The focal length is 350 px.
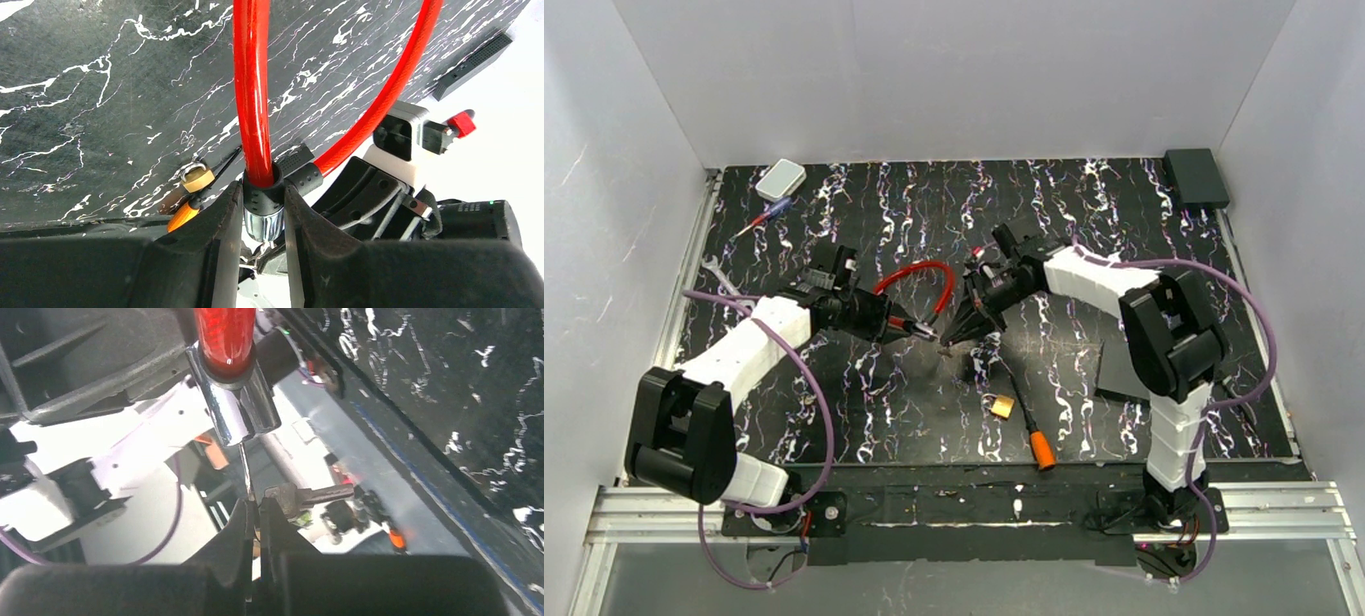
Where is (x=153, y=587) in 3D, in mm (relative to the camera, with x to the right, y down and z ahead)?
(-11, 12, 32)

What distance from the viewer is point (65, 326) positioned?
0.14 metres

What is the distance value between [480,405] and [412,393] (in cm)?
7.4

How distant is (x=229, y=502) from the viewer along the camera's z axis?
2.76m

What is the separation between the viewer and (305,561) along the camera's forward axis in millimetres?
35

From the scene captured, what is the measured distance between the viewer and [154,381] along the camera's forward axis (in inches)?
6.65

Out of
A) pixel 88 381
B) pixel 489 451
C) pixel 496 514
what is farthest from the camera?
pixel 496 514

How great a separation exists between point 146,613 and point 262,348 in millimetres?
456

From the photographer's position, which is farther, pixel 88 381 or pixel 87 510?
pixel 87 510

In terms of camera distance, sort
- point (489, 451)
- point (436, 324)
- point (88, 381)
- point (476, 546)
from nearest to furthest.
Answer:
point (88, 381) → point (436, 324) → point (489, 451) → point (476, 546)

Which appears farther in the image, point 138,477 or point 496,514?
point 138,477

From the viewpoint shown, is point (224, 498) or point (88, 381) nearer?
point (88, 381)

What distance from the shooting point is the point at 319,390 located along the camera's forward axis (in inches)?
22.30

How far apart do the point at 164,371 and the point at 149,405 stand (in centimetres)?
29.9

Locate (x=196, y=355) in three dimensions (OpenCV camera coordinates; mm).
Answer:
(-27, -38, 122)

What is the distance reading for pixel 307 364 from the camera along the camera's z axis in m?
0.47

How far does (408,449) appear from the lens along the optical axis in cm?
37.4

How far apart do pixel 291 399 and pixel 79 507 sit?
2.090 feet

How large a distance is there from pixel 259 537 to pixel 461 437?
0.683ft

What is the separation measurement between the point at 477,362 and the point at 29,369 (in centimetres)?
21.2

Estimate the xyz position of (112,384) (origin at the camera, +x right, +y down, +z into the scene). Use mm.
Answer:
(-62, -30, 134)

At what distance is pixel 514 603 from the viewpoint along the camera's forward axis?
362 millimetres

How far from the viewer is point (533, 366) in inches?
5.92
